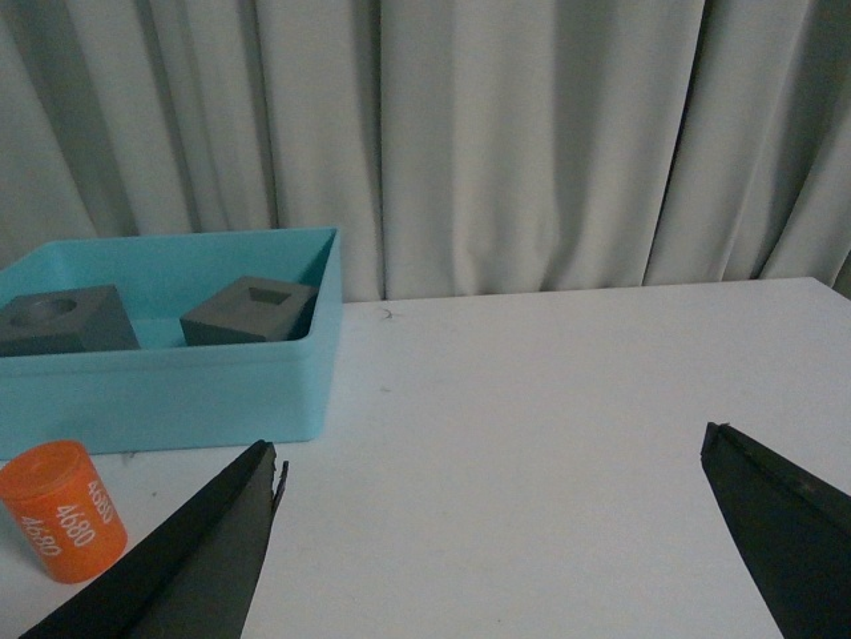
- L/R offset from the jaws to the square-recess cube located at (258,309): left by 15.7 cm
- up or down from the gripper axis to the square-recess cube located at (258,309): down
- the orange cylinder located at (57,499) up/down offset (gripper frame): down by 17.0 cm
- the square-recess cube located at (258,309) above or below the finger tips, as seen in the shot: above
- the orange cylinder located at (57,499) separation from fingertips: 31.2 cm
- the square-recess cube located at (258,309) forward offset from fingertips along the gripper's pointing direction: 33.6 cm
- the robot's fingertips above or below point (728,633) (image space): above
